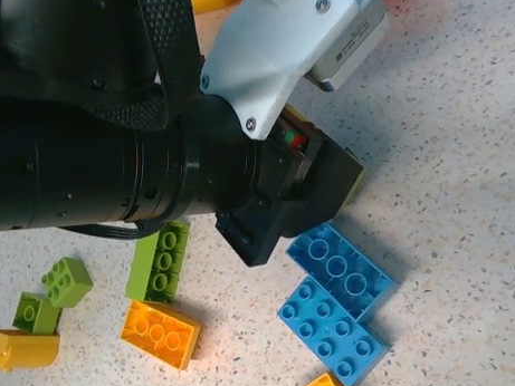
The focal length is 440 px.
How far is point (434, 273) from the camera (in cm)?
25.5
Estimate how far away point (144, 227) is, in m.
0.190
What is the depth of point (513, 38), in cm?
25.9
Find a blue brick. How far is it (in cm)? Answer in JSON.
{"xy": [343, 345], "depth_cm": 25.2}
